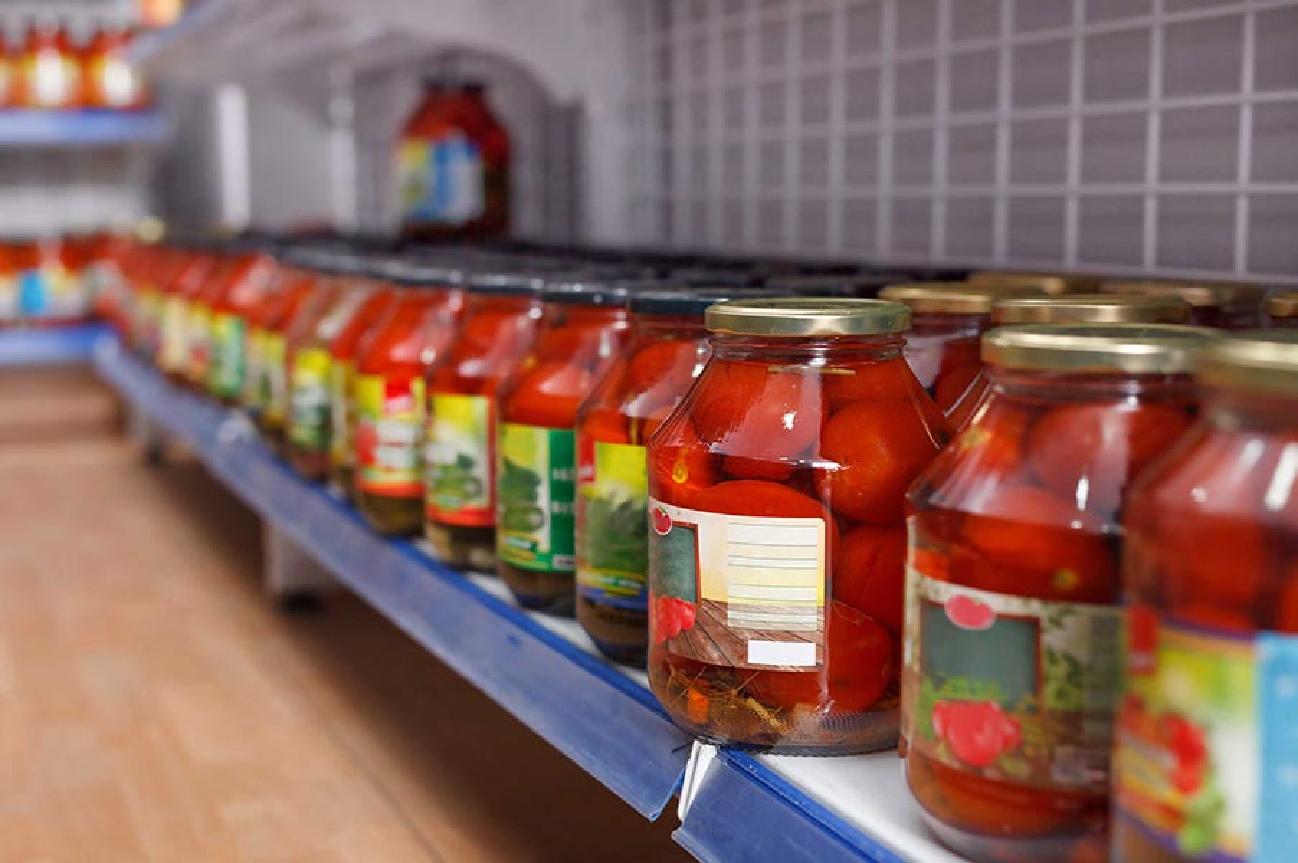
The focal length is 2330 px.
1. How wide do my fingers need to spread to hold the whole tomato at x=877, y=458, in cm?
4.2 centimeters.
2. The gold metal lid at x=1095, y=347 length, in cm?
8.2 centimeters.
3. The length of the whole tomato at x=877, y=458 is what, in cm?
5.9 centimeters.
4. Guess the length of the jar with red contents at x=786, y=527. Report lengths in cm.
18.6 centimeters.
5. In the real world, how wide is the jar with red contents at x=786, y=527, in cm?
10.5 centimeters.
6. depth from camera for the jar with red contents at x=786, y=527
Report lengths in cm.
94.9 centimeters.
